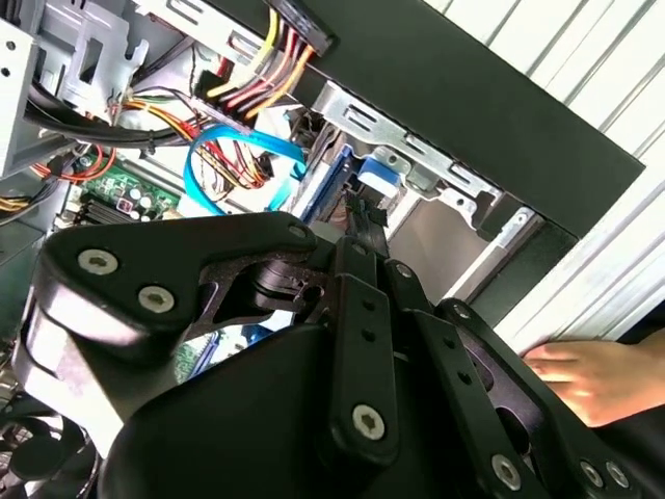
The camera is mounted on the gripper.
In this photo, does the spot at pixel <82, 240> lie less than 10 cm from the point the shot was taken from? Yes.
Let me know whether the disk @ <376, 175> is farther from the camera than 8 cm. Yes.
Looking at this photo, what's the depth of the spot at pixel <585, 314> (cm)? Roughly 40.6 cm from the viewpoint.
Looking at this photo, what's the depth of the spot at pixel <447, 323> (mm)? 102 mm or so.
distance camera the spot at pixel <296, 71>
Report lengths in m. Its depth is about 0.133 m.
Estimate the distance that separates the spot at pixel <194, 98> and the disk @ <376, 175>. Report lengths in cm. It comes to 7.4 cm.
